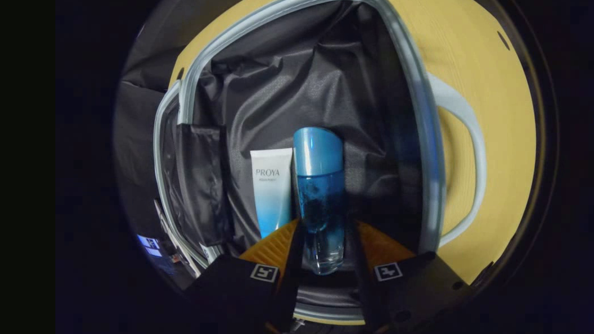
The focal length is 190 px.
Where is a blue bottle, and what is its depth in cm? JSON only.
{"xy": [319, 182], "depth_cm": 12.6}
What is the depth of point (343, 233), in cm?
12.9
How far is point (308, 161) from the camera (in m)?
0.127
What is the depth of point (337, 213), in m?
0.128
